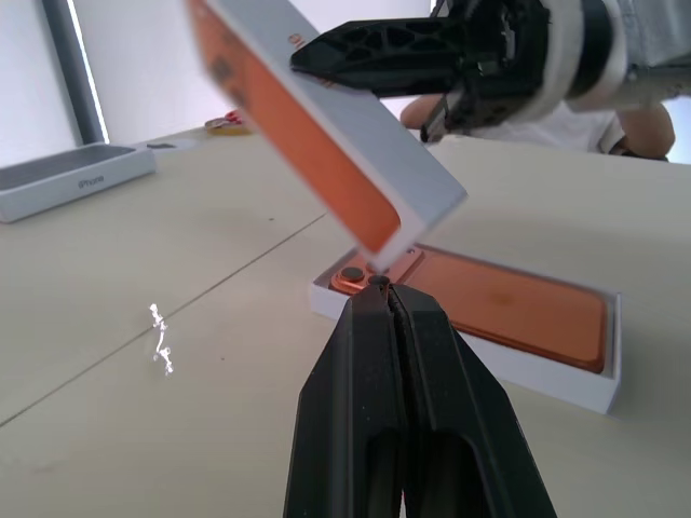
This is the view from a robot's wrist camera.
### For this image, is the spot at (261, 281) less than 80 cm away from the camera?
yep

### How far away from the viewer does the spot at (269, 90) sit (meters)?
0.188 m

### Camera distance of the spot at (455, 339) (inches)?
2.8 in

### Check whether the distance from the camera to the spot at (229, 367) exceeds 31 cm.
nope

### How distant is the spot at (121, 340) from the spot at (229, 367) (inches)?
3.0 in

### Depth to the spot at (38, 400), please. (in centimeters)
21.4 cm

